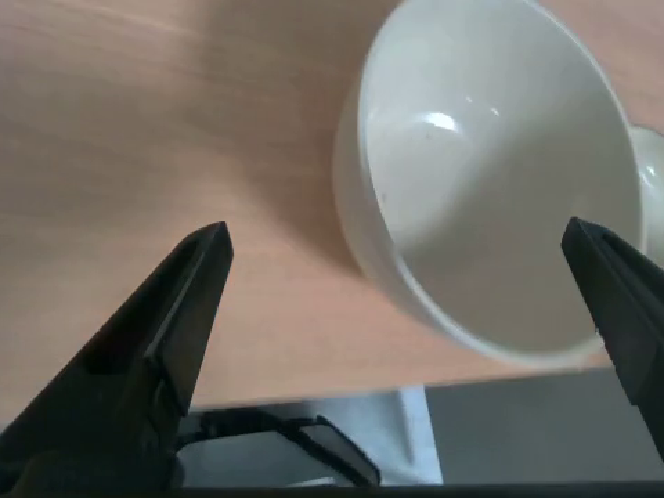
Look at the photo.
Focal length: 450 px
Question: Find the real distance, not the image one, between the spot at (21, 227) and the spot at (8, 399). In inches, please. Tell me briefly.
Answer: distance from the spot at (21, 227) to the spot at (8, 399) is roughly 1.8 in

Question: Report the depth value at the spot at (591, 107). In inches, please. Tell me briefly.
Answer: The spot at (591, 107) sits 7.0 in from the camera.

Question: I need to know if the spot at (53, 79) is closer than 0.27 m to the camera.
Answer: yes

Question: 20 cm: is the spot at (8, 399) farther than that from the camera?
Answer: no

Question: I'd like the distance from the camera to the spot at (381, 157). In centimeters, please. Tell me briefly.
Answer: Along the camera's viewing axis, the spot at (381, 157) is 19.0 cm out.

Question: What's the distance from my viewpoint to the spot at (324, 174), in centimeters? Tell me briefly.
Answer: The distance between the lens and the spot at (324, 174) is 18.1 cm.

